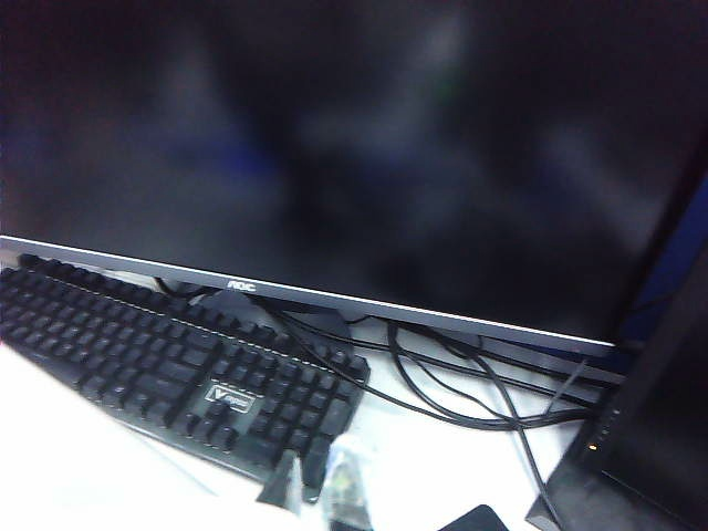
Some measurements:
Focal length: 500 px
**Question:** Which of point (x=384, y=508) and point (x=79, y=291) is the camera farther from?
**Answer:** point (x=79, y=291)

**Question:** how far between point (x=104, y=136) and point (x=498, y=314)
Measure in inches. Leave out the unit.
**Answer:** 13

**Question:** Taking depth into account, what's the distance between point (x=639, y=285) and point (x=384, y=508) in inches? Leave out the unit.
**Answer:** 11

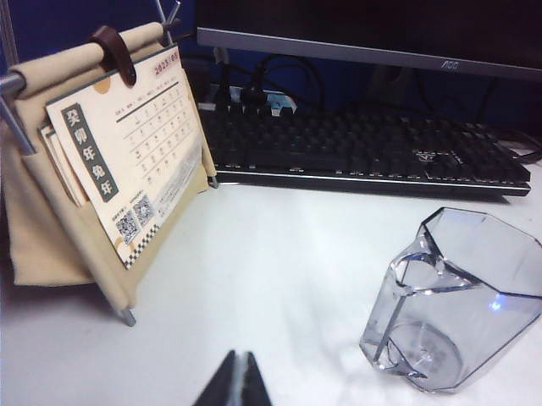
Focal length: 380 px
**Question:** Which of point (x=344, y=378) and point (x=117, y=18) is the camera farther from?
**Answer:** point (x=117, y=18)

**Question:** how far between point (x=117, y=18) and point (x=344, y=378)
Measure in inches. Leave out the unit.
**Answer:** 21

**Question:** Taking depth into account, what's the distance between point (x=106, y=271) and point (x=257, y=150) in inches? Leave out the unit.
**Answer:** 9

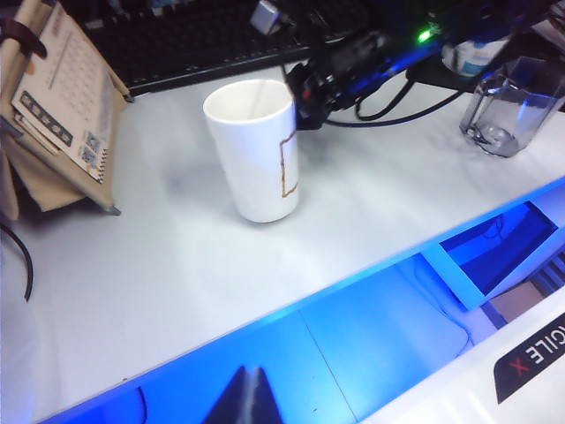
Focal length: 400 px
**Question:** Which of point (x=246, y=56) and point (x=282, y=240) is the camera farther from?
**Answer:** point (x=246, y=56)

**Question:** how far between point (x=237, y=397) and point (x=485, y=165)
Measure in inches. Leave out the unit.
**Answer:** 20

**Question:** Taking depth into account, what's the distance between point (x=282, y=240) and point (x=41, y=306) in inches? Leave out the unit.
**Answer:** 9

